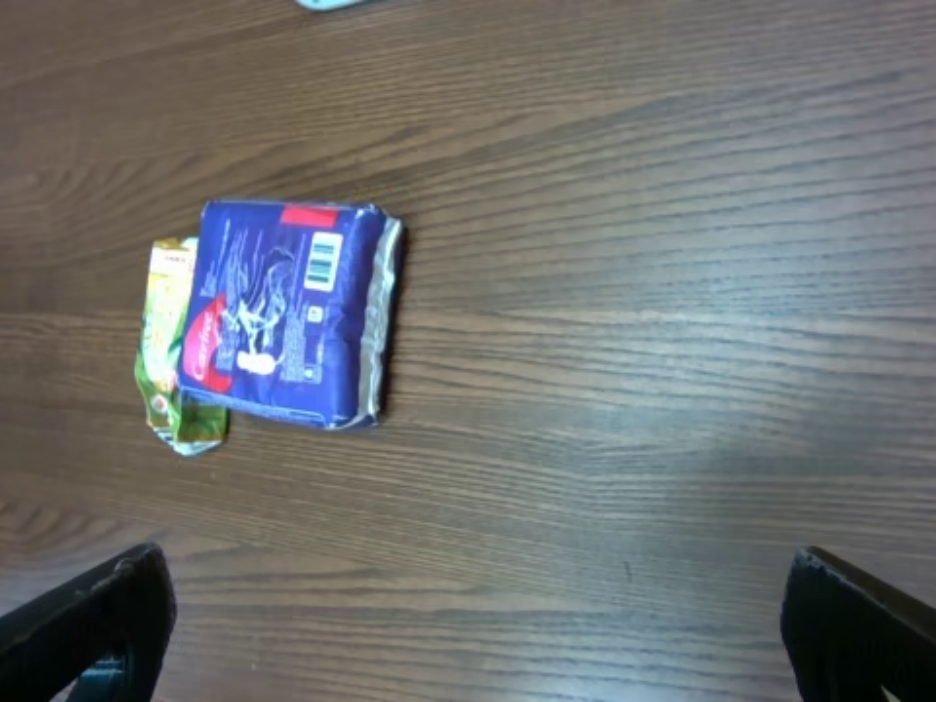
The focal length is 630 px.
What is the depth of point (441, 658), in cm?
38.3
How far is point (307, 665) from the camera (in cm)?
41.8
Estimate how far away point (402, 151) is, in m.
0.412
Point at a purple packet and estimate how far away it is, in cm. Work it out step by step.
Position in the image: (299, 262)
Endpoints: (274, 419), (305, 204)
Size in pixels = sqrt((305 - 274)^2 + (419 - 204)^2) = 217 px
Actual size ≈ 12.7 cm
Depth = focal length * actual size / size in pixels = 630 * 12.7 / 217 = 36.9 cm
